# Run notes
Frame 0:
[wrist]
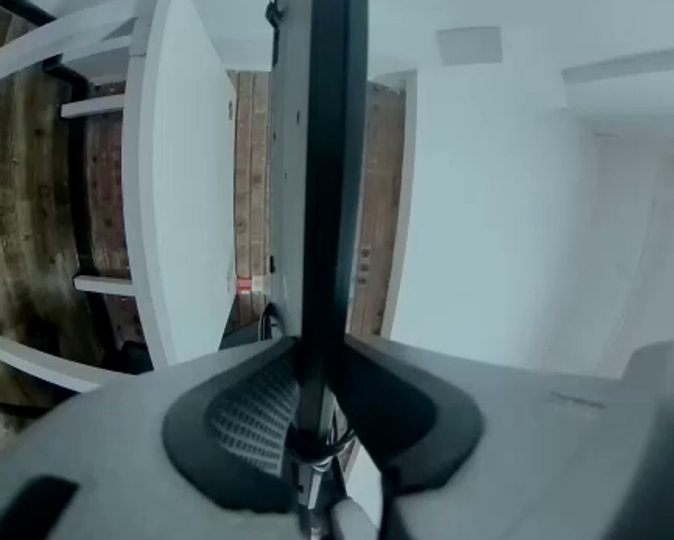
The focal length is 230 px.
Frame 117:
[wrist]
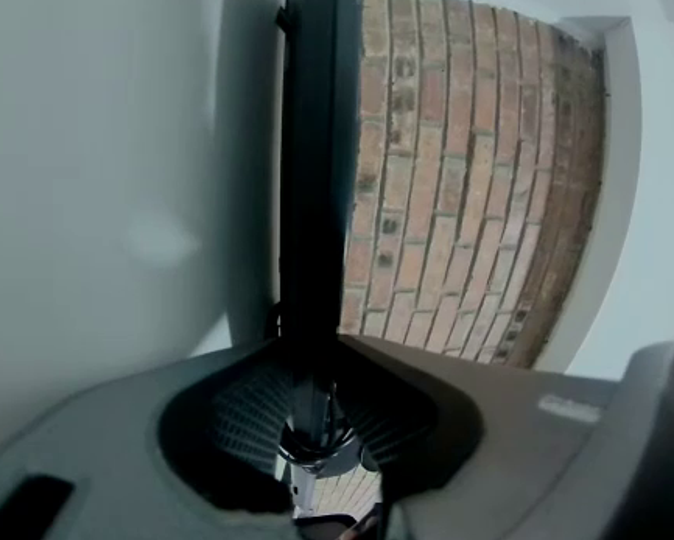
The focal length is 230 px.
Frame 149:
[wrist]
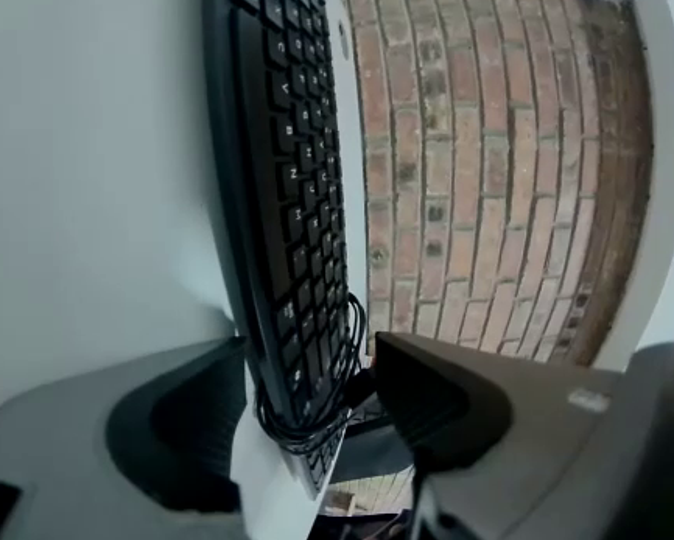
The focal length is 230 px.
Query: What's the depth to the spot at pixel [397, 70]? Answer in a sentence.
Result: The estimated depth of the spot at pixel [397, 70] from the camera is 373 mm.
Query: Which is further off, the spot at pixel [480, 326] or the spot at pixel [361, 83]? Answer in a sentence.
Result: Given the spot at pixel [480, 326] and the spot at pixel [361, 83], the farther one from the lens is the spot at pixel [480, 326].
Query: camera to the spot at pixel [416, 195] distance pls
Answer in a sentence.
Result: The spot at pixel [416, 195] appears at a camera distance of 487 mm.
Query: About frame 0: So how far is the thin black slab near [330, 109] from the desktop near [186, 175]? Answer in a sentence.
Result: Taking depth into account, the thin black slab near [330, 109] and the desktop near [186, 175] are 444 mm apart.
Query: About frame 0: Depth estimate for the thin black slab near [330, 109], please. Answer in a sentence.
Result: Seen from the camera, the thin black slab near [330, 109] lies at a depth of 63 mm.
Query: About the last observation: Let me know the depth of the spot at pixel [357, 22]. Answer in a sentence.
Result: The spot at pixel [357, 22] has a depth from the camera of 334 mm.
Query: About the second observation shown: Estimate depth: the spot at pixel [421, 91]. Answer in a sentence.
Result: The spot at pixel [421, 91] sits 393 mm from the camera.
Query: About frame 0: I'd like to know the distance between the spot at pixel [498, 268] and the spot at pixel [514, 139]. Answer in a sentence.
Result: From the spot at pixel [498, 268] to the spot at pixel [514, 139] it is 633 mm.
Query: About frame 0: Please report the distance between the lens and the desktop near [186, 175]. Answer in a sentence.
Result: Along the camera's viewing axis, the desktop near [186, 175] is 373 mm out.
